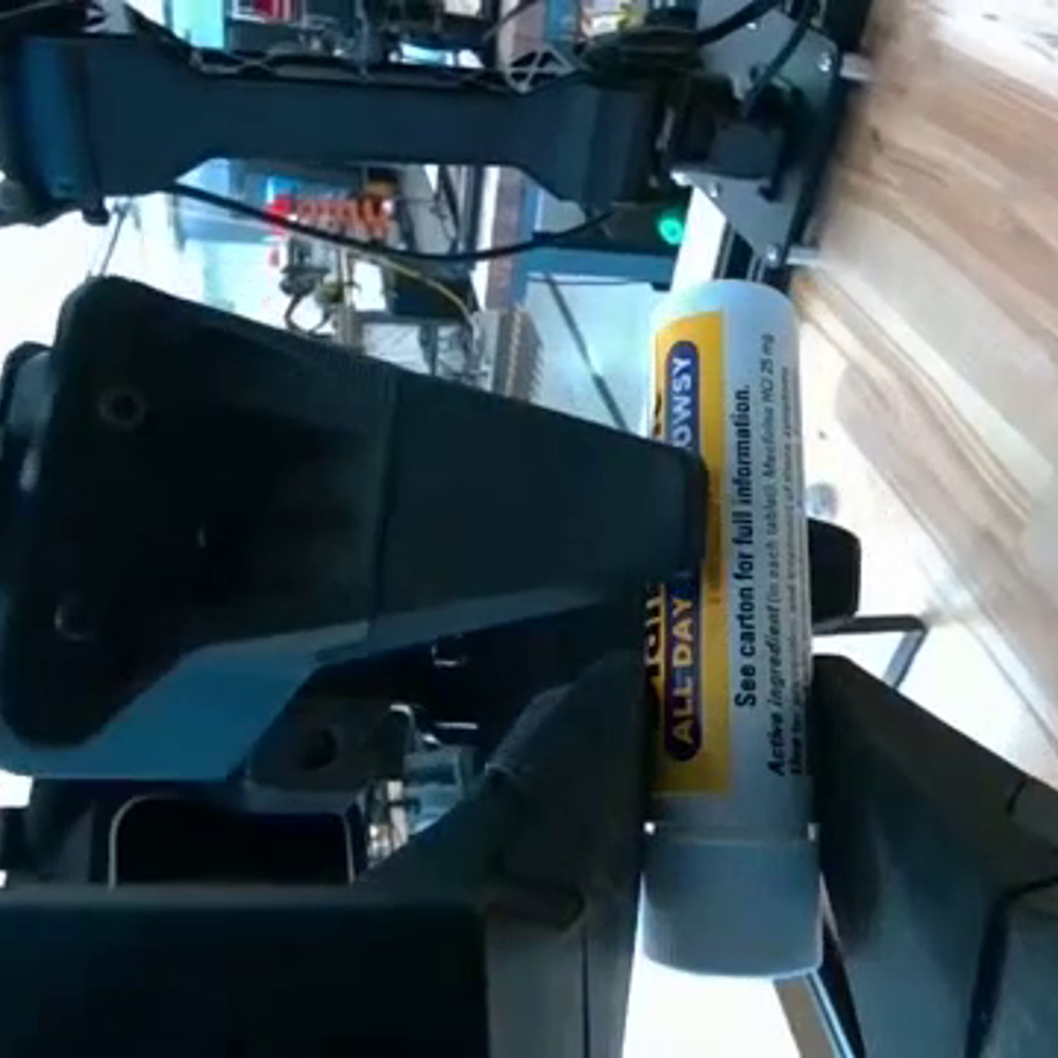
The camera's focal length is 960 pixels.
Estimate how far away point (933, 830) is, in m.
0.07
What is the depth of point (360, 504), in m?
0.11
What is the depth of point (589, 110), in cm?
50.8
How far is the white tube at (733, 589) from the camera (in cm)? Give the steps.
Physical size ≈ 7.6 cm
Endpoints: (733, 280), (733, 974)
Size in pixels = 974 - 280 = 694 px
Distance from the camera = focal length × physical size / size in pixels = 960 × 7.6 / 694 = 10.5 cm
